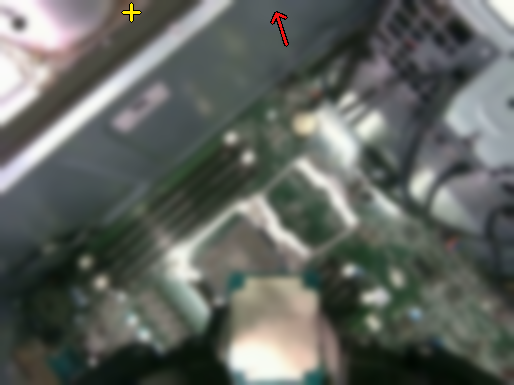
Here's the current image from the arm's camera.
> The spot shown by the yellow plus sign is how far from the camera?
28.8 cm.
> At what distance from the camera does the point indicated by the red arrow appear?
16.8 cm.
